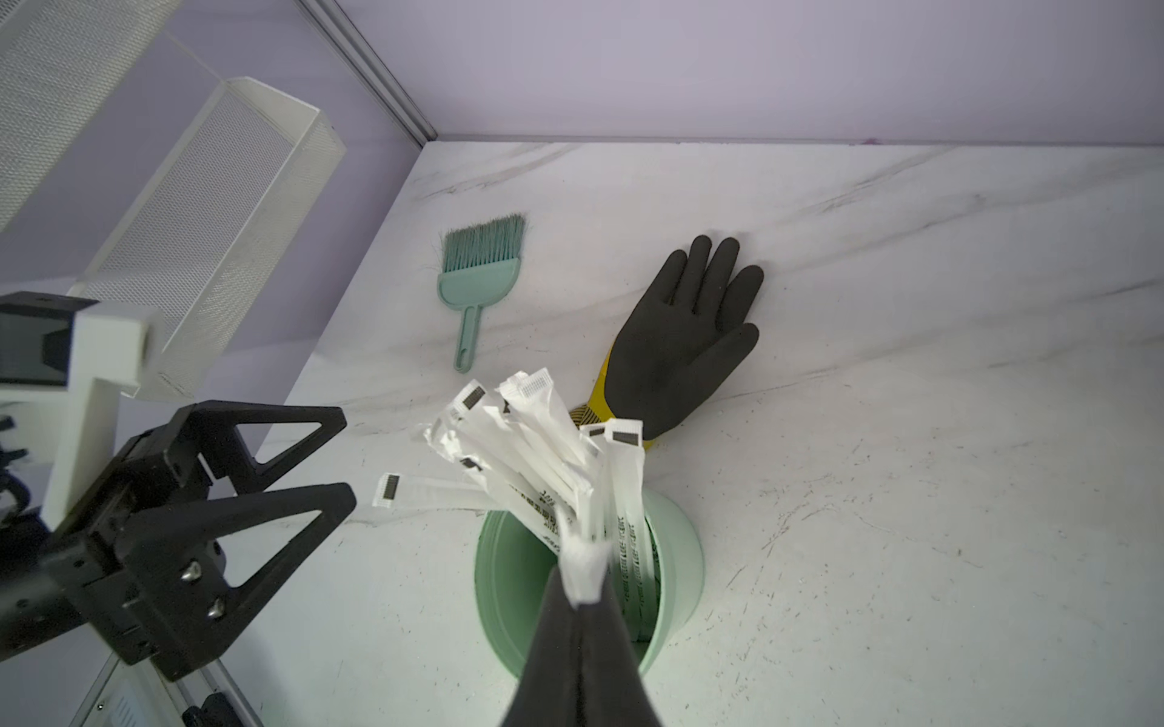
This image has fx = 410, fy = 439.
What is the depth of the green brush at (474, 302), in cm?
52.0
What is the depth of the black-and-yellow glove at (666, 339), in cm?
38.1
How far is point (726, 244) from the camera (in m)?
0.38
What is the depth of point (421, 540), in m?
0.42
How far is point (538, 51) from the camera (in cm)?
47.6
